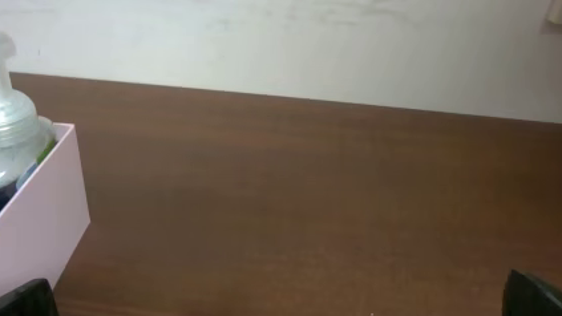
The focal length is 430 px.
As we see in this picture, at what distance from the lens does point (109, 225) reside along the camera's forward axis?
1.179ft

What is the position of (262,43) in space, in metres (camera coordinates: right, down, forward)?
(-0.026, -0.156, 0.581)

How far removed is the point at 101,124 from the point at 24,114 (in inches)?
10.21

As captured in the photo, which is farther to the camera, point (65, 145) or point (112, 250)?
point (112, 250)

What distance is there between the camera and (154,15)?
564 mm

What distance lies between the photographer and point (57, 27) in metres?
0.576

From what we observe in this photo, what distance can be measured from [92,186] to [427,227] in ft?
1.026

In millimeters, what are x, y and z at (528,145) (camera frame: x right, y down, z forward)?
(313, -16, 558)

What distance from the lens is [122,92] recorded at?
59.3 cm

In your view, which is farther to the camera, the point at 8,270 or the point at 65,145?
the point at 65,145

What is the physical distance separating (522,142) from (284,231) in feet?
1.217

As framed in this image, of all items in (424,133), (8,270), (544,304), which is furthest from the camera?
(424,133)

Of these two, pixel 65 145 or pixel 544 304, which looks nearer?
pixel 544 304

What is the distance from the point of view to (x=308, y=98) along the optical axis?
0.621m

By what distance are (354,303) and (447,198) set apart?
0.180m

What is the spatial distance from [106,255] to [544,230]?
386 mm

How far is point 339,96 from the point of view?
0.616 m

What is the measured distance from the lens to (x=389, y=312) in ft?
1.021

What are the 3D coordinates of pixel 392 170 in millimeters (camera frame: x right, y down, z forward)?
(121, 13, 477)

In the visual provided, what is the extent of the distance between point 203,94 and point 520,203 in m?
0.410

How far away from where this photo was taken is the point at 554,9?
1.772ft

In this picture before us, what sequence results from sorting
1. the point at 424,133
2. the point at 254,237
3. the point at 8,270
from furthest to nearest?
the point at 424,133, the point at 254,237, the point at 8,270

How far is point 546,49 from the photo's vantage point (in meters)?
0.572
